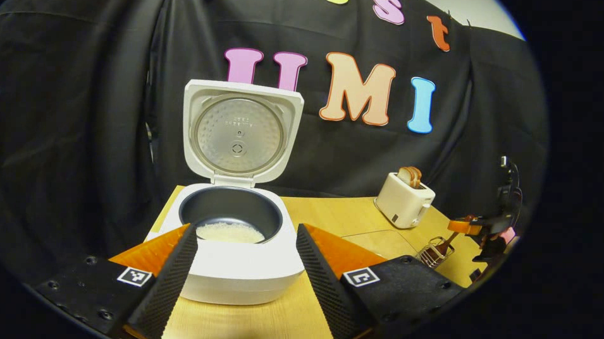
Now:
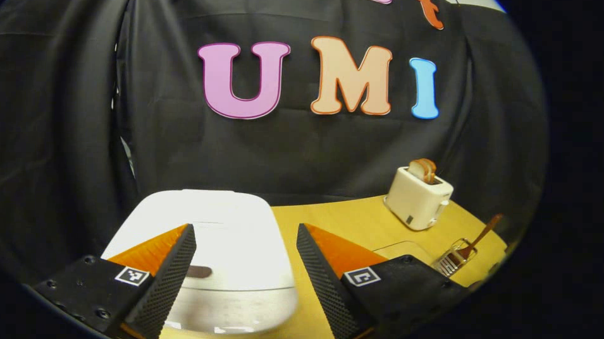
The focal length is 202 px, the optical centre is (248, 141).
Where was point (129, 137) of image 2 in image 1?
[154, 124]
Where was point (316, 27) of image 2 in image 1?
[332, 43]
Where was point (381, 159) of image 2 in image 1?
[376, 164]
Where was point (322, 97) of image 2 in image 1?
[330, 105]
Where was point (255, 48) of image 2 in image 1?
[276, 57]
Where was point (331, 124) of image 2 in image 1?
[334, 130]
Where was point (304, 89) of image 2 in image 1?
[315, 96]
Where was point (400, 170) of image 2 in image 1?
[391, 175]
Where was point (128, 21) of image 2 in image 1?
[164, 16]
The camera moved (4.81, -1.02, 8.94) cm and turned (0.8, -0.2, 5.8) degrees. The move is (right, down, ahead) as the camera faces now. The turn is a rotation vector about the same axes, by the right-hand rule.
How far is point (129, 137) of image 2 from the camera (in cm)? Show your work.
Match in image 1: (154, 124)
Lens distortion: too large to triangulate
Depth by eye ≈ 60.1 cm
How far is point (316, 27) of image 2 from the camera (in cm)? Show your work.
Match in image 1: (332, 43)
Lens distortion: too large to triangulate
Depth by eye ≈ 53.9 cm
